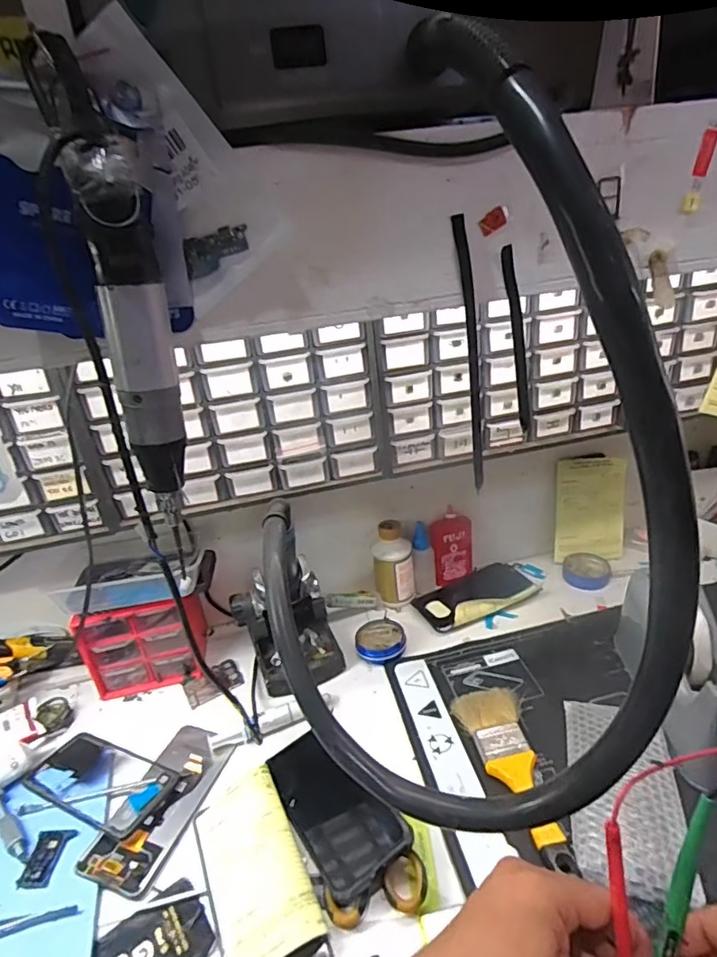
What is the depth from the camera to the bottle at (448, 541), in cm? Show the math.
Edges: (449, 506), (458, 579)
Real size parallel to the image plane ≈ 10.5 cm
Size in the image = √((458 − 449)² + (579 − 506)²) = 74 px
Focal length ≈ 530 px
Distance from the camera = focal length × real size ÷ size in the image = 530 × 10.5 ÷ 74 = 75.2 cm
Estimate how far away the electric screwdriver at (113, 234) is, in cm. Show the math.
Edges: (50, 31), (180, 490)
Real size parallel to the image plane ≈ 23.8 cm
Size in the image = √((180 − 50)² + (490 − 31)²) = 477 px
Distance from the camera = focal length × real size ÷ size in the image = 530 × 23.8 ÷ 477 = 26.4 cm
